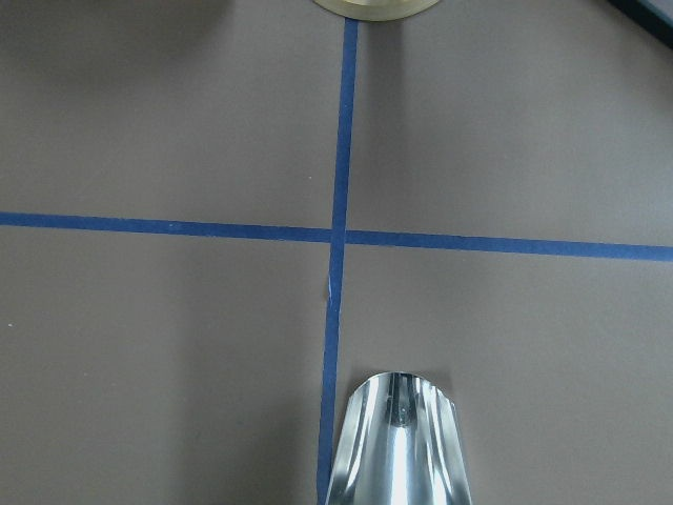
- Guess how far point [13, 124] is from the lens.
Options: 58.5 centimetres | 23.0 centimetres | 36.7 centimetres
- 36.7 centimetres
- Depth of point [305, 247] from the viewer?
Options: 8.0 centimetres | 16.8 centimetres | 35.2 centimetres
- 35.2 centimetres
- Checking: how far is point [627, 470] from my camera right now?
Options: 33.5 centimetres | 64.6 centimetres
- 33.5 centimetres
